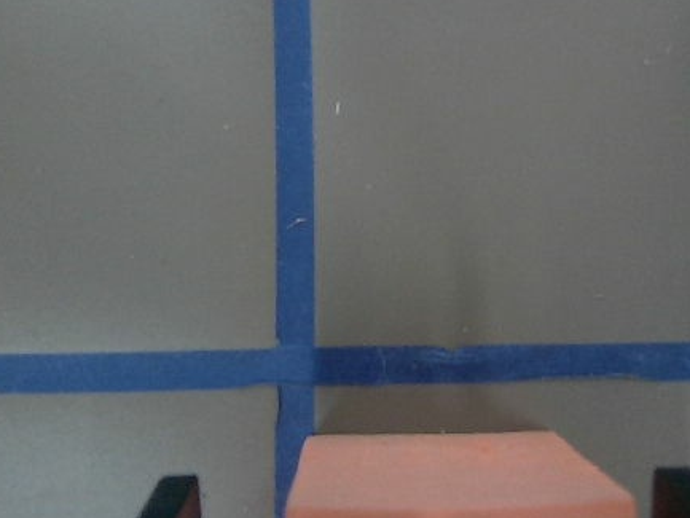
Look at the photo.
depth of point (156, 380)
[metres] 0.192
What's the depth of point (301, 149) in this frame? [metres] 0.192
What's the depth to point (163, 391)? [metres] 0.192
What's the camera's distance to point (529, 432)? [metres] 0.187
Less than 0.5 m from the camera: is that where point (91, 91) is? yes
Could you estimate how far point (8, 407) is from the camera? [metres] 0.193
